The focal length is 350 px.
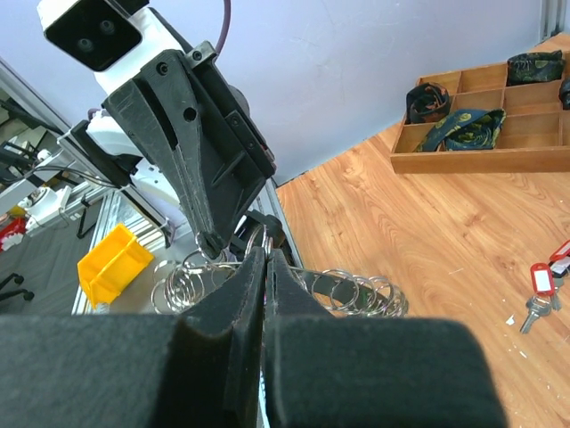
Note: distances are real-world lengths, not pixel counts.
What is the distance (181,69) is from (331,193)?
55.7cm

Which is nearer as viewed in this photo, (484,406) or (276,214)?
(484,406)

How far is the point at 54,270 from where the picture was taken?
9.022 feet

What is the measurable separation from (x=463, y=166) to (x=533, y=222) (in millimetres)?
148

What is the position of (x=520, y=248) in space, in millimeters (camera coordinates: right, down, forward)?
(338, 52, 487)

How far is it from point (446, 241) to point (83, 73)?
0.690 meters

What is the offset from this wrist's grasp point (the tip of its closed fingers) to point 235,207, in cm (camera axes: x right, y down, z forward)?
(-2.1, -2.2, 5.7)

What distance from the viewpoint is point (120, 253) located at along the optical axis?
78.3cm

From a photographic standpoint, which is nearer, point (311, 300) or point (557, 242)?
point (311, 300)

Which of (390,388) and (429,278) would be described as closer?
(390,388)

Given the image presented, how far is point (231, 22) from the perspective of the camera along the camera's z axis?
2.128ft

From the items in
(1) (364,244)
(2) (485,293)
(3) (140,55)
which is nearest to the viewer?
(3) (140,55)

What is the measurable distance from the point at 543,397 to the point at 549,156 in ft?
1.129

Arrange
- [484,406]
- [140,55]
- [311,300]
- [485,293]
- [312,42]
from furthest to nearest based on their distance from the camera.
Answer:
1. [312,42]
2. [485,293]
3. [140,55]
4. [311,300]
5. [484,406]

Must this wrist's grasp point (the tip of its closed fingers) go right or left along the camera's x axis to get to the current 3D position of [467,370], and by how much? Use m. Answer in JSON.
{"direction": "right", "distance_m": 0.023}

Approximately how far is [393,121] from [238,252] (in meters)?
0.550

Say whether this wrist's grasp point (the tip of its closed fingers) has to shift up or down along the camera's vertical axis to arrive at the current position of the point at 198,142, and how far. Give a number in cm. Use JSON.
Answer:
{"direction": "up", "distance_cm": 5.8}

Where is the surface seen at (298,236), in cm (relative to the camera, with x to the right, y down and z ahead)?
(3.3, 5.0, 69.2)

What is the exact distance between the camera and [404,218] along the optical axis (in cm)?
60.8

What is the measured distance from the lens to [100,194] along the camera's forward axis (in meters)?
1.220

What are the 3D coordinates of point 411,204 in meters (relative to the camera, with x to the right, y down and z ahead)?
(0.232, -0.013, 0.620)

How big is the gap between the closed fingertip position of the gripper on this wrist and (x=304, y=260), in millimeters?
505

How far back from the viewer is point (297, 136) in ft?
2.726

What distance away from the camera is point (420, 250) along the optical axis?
55.4 centimetres

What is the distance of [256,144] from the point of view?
23.0 cm

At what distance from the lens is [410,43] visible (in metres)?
0.746

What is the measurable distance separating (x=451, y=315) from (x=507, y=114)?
414 millimetres
